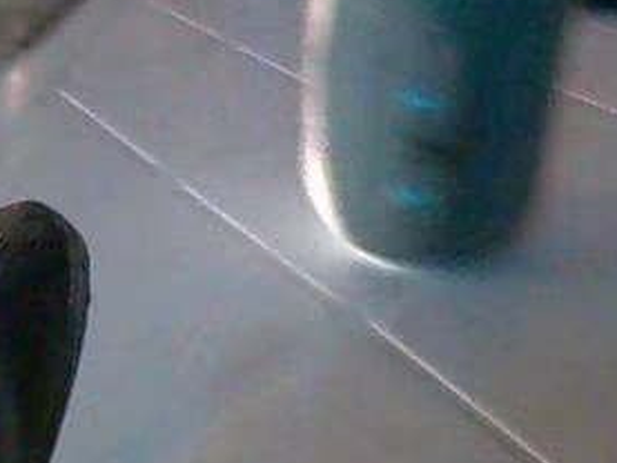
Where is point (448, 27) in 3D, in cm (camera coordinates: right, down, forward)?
(3.3, -4.8, 21.1)

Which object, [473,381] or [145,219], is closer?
[473,381]

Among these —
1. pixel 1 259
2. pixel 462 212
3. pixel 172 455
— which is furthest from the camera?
pixel 462 212

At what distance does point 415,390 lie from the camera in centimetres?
20.8

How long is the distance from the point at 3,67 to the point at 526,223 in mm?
276

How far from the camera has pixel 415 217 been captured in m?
0.241

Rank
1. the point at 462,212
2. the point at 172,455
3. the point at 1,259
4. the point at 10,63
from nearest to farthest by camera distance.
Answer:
the point at 1,259 → the point at 172,455 → the point at 462,212 → the point at 10,63

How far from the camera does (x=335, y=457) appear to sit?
189mm

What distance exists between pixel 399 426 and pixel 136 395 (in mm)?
60

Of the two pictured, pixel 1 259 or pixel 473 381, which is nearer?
pixel 1 259

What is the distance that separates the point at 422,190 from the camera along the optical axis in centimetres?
23.5

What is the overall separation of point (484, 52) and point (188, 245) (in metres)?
0.104

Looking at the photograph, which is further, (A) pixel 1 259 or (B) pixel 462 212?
(B) pixel 462 212

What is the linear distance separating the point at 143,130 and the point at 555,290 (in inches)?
6.76

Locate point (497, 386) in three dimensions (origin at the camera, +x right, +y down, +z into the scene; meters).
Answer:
(0.044, 0.036, 0.209)

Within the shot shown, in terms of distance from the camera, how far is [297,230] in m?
0.272

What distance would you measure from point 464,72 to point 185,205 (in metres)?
0.108

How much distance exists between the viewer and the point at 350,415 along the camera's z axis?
20.1cm

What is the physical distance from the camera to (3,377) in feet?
0.250

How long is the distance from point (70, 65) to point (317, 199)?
0.638 feet

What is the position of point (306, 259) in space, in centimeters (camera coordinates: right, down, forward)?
(0.0, 0.8, 25.7)

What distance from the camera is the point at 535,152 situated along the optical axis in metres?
0.239

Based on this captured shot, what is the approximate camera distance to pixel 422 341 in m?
0.224
